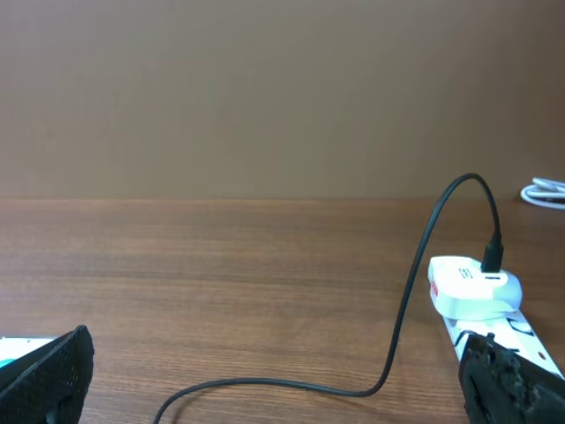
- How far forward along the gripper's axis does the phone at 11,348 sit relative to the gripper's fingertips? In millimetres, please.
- Close to 190 mm.
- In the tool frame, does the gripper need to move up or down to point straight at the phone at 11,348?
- Move down.
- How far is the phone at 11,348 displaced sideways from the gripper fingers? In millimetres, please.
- That's 246 mm left.
